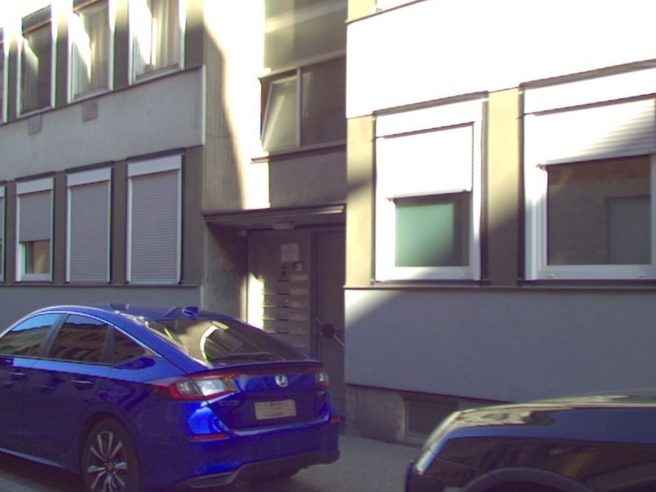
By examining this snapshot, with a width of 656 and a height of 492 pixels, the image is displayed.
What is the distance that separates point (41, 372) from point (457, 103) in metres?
4.25

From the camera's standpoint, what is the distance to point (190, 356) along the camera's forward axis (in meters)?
4.99

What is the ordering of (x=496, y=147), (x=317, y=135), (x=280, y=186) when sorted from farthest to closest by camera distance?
(x=317, y=135)
(x=280, y=186)
(x=496, y=147)

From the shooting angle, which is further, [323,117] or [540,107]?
[323,117]

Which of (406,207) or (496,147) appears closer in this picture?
(496,147)

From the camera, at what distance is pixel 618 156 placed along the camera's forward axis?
20.1 feet

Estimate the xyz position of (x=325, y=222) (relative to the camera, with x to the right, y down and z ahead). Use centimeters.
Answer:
(-3, -27, 874)

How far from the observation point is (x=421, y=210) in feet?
24.8

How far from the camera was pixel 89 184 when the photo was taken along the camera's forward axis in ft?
35.8

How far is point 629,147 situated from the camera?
19.5 feet

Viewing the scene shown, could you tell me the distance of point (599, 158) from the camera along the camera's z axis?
6.27 m

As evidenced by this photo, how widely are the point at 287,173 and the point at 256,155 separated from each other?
2.10 feet

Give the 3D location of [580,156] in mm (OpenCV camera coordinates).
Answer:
(2061, -707, 6206)

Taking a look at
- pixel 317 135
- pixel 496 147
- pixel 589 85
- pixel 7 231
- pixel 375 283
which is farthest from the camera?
pixel 7 231

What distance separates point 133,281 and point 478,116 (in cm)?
541

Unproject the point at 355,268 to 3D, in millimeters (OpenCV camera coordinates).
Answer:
(322, 252, 8720)

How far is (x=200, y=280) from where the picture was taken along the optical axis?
921cm

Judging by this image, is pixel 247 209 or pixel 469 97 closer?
pixel 469 97

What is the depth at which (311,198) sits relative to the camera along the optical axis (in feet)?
29.8

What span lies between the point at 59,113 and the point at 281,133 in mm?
3759

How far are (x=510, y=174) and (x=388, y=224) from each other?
137cm

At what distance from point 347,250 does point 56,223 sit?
17.0ft

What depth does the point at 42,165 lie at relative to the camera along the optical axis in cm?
1180
